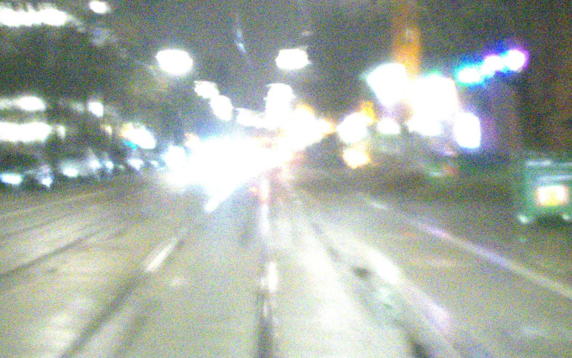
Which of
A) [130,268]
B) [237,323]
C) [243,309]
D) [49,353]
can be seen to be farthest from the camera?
[130,268]

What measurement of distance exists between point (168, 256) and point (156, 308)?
5856 mm

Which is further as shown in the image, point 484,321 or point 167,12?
point 167,12

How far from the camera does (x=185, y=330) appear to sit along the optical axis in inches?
436

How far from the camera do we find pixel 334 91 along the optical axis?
65567 mm

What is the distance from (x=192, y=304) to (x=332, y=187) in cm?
5311

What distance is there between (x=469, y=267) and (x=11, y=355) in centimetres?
870

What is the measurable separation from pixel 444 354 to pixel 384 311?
2.58 meters

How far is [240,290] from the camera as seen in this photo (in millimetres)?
13807

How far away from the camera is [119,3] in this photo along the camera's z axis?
55.0m

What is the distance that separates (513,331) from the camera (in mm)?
11030

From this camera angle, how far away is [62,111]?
55.4 metres

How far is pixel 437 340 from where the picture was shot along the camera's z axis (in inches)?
407

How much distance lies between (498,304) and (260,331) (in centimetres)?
333

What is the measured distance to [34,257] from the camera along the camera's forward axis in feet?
61.5

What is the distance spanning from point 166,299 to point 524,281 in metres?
4.64

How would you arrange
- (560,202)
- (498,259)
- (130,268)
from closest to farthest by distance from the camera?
(130,268) < (498,259) < (560,202)

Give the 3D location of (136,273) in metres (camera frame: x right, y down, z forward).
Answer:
(-1.89, 1.18, 15.81)

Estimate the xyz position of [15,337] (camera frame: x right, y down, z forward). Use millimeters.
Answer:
(-2221, 1290, 10263)

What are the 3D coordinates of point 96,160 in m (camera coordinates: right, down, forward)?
(-9.18, -0.89, 60.44)

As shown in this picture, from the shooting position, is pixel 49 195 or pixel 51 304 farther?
pixel 49 195

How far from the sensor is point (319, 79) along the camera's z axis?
65631mm

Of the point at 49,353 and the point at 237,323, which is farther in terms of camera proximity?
the point at 237,323
